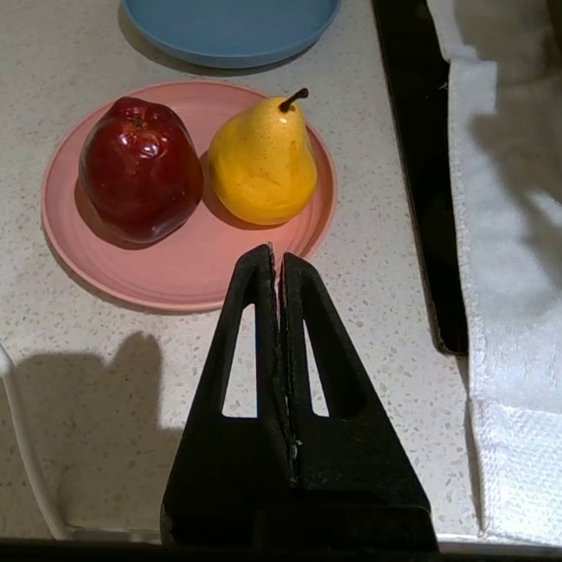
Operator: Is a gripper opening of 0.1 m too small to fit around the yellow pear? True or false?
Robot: false
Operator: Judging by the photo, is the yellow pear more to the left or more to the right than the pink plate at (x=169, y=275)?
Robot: right
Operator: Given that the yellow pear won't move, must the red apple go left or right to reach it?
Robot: right
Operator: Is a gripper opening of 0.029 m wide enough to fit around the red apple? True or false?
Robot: false
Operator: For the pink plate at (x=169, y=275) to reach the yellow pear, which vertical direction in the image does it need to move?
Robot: up
